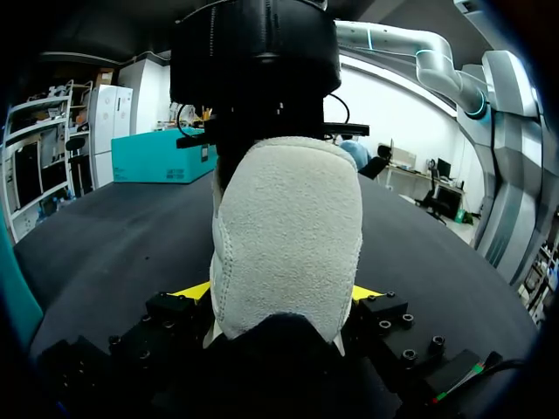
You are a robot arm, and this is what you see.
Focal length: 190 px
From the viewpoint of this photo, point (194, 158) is 0.429 meters away.
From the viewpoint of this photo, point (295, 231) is 0.071 meters away.
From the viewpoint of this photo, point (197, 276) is 0.152 meters away.
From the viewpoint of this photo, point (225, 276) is 0.072 meters away.
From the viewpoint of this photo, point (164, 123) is 2.693 meters away.
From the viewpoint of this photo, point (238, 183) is 0.078 meters away.
